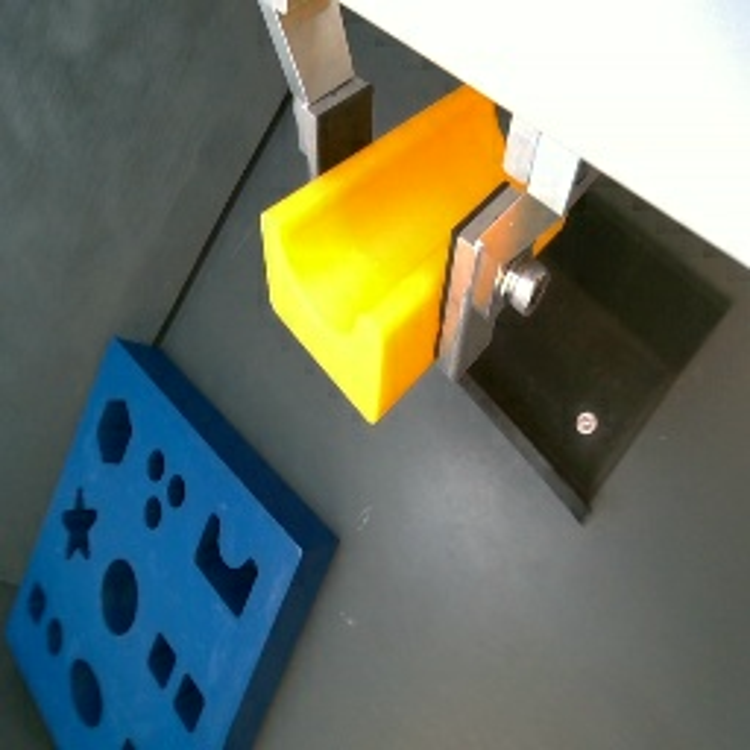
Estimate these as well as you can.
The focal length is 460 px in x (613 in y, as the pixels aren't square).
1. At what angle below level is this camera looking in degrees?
65
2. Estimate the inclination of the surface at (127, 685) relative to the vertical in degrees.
90
